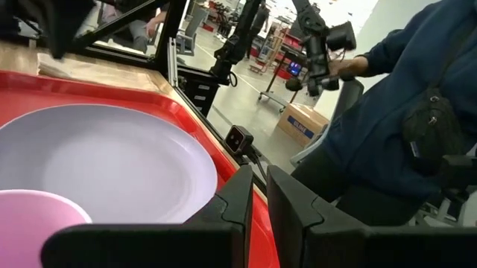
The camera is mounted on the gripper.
How far do I shift left or right to line up with the plate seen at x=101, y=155? I need it in metres. I'd say 0.206 m to the left.
Left or right of the claw is the cup? Should be left.
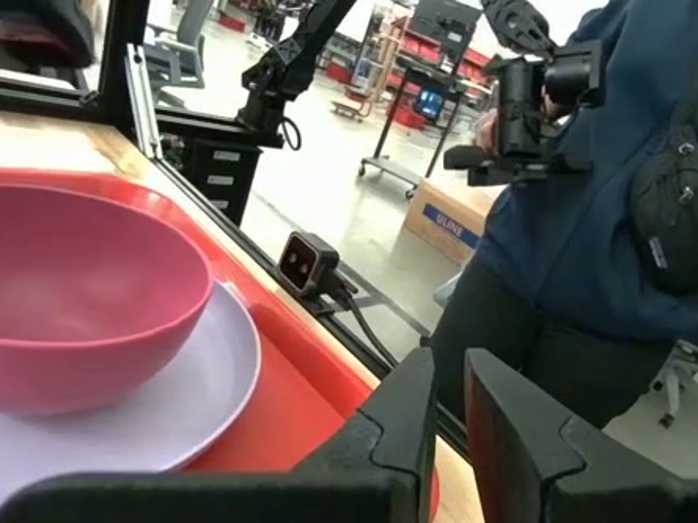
How far do I shift left or right to line up with the bowl seen at x=57, y=285? I need it in metres. I'd say 0.226 m to the left.
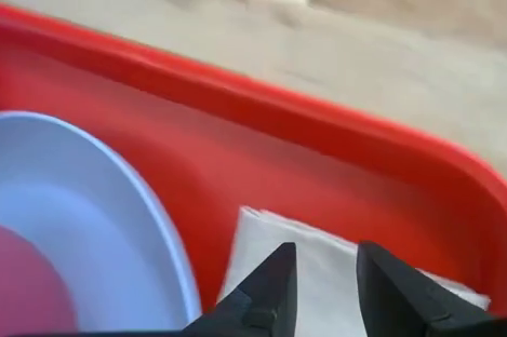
How far do I shift left or right to line up with the plate seen at x=34, y=177? I need it in metres. I'd say 0.185 m to the left.
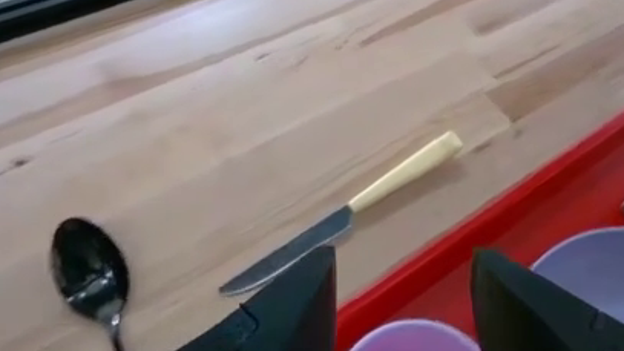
How far do I shift left or right to line up with the spoon? I need it in metres. I'd say 0.182 m to the left.
